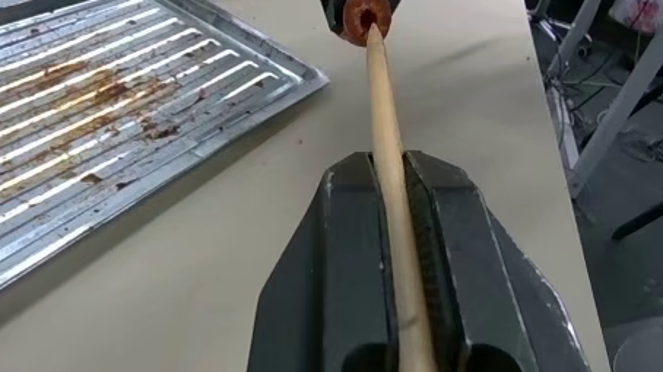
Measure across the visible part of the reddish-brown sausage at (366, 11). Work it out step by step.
Real span ≈ 1.5 cm
Opposite edges: (343, 10), (390, 13)
Apparent span = sqrt((390 - 343)^2 + (13 - 10)^2) = 47 px
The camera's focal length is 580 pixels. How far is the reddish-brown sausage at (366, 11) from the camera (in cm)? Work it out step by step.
Depth = focal length * real span / apparent span = 580 * 1.5 / 47 = 18.5 cm
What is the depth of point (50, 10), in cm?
29.8
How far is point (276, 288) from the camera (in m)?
0.068
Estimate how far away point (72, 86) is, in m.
0.249
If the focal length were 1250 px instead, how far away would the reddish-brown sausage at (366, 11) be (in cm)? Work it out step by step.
Depth = focal length * real span / apparent span = 1250 * 1.5 / 47 = 39.9 cm
